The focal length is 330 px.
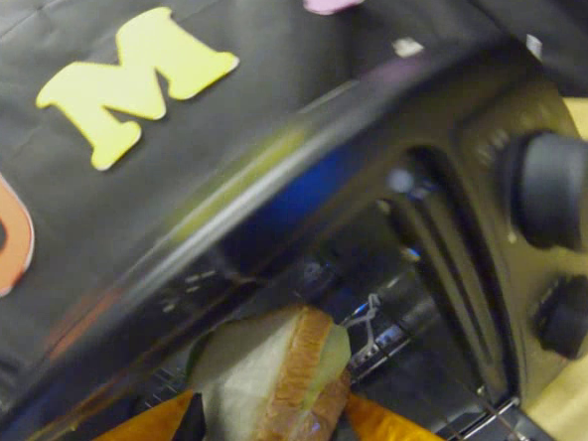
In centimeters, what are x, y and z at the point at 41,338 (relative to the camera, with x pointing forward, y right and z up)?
(50.2, -54.8, -26.5)

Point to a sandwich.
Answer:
(266,393)

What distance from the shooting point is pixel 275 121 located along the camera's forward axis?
58.5 centimetres

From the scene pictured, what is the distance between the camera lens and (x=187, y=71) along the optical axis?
557 millimetres

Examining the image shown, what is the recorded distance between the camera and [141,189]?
552mm

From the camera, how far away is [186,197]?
56.8 cm

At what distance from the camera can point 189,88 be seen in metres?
0.559

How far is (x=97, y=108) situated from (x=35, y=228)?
11.99 inches

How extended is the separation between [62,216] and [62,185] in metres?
0.071

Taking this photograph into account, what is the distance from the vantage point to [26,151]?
1.644ft

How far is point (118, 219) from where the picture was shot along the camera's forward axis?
1.790 feet

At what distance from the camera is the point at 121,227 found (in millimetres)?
547

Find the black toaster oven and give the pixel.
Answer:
[316,135]

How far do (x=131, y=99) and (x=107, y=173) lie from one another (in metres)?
0.175

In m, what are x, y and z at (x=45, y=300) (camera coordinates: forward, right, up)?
(0.509, -0.513, -0.165)

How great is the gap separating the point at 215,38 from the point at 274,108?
0.762 feet
